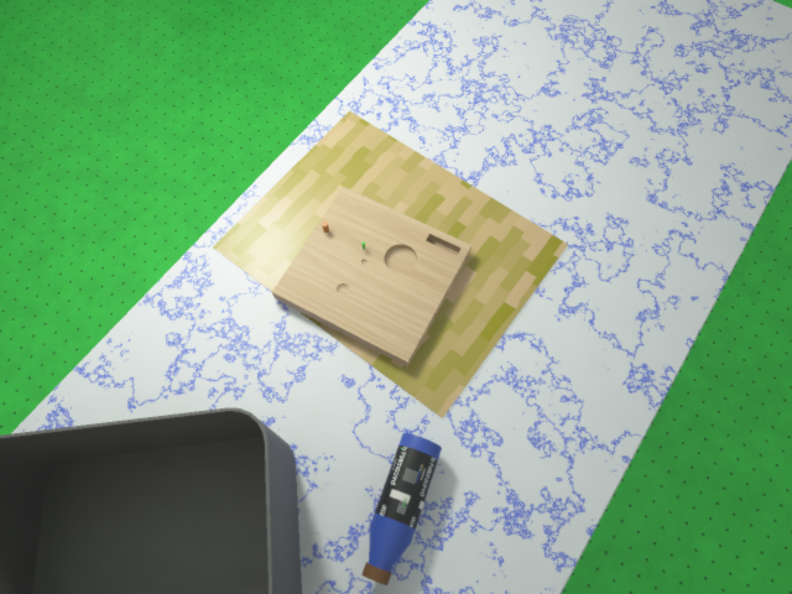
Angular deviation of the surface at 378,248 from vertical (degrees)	89 deg
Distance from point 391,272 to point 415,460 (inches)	9.8 inches
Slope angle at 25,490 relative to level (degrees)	90 deg
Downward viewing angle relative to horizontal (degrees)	67 deg
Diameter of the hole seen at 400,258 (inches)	1.7 inches
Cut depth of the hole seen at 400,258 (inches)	0.3 inches
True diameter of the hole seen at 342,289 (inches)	0.6 inches
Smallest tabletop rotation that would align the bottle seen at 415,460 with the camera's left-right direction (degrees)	70 deg
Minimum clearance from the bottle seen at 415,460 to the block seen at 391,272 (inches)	3.5 inches
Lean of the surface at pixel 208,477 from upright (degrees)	90 deg
